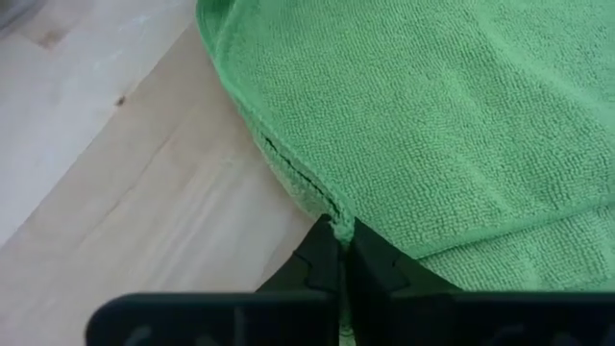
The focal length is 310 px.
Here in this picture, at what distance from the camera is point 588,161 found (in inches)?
5.61

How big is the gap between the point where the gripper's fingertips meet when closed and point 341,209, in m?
0.008

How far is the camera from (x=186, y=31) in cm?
15.7

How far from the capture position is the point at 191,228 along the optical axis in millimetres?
129

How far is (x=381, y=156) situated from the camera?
0.465 ft

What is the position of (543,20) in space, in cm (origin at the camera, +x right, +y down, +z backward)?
(12.7, -8.4, -16.7)

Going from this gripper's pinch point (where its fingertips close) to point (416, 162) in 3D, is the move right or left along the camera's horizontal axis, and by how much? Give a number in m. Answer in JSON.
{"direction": "right", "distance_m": 0.038}

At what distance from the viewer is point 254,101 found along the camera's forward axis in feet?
0.476

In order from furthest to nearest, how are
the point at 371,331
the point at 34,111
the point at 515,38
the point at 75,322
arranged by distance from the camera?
the point at 515,38 → the point at 34,111 → the point at 75,322 → the point at 371,331

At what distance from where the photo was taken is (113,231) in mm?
126

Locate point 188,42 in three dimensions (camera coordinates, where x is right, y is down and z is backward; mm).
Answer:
(-61, -67, -155)

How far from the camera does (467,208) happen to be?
135 mm

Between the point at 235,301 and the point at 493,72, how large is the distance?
6.63 inches

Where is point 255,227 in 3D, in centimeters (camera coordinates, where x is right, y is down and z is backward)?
(-2.3, 2.2, -13.1)

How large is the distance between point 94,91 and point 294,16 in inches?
4.05

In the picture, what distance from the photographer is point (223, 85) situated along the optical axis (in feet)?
0.461

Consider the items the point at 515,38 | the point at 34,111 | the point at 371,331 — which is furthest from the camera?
the point at 515,38

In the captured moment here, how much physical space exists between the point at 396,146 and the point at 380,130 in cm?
1.1

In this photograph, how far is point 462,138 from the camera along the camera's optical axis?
14.7 centimetres

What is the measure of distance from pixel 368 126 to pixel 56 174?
138 millimetres

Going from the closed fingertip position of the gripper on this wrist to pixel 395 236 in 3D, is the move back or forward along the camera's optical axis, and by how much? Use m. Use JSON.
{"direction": "forward", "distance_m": 0.021}

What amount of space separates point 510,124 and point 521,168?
0.073 feet

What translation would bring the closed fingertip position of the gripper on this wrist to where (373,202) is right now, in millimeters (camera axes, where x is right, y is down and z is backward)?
(17, -8, -26)

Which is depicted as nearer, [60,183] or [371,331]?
[371,331]

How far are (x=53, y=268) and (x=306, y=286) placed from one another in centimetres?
11.7

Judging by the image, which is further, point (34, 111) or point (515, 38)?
point (515, 38)

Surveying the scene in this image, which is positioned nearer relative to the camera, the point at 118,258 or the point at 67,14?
the point at 118,258
